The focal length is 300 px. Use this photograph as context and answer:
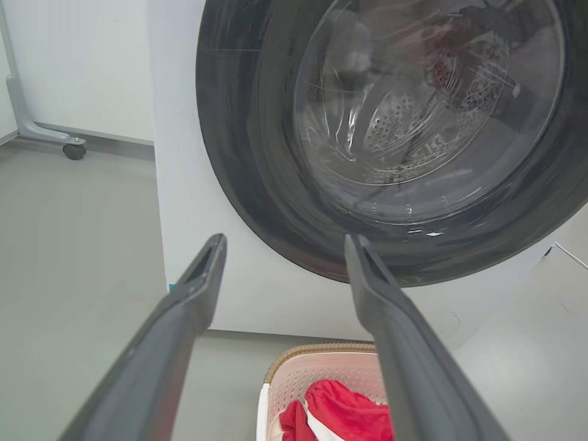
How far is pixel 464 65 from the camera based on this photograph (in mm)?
358

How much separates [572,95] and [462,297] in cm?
34.1

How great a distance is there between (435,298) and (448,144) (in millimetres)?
271

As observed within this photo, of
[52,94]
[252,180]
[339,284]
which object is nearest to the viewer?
[252,180]

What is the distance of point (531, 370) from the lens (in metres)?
0.677

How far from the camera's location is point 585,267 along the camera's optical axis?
1.136 m

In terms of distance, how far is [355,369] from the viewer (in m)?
0.454

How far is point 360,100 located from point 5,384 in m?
0.672

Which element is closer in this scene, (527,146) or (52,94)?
(527,146)

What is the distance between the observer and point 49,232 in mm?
708

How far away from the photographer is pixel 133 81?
0.949m

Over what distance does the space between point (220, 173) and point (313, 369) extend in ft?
1.029

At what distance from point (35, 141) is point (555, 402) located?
169.0 centimetres

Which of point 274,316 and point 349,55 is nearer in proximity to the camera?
point 349,55

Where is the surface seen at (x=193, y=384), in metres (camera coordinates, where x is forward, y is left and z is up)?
(0.494, 0.171, -0.282)

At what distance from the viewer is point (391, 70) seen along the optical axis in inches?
14.31

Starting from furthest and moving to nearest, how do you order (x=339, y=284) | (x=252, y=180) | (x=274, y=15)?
1. (x=339, y=284)
2. (x=252, y=180)
3. (x=274, y=15)

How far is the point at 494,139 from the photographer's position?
1.309 ft

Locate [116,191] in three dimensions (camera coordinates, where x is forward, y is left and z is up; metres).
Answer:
(0.911, 0.547, 0.090)

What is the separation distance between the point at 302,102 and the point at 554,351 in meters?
0.898

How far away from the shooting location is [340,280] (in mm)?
446

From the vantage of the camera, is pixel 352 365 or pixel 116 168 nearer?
pixel 352 365

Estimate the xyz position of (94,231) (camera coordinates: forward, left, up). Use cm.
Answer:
(74.4, 50.9, -2.9)
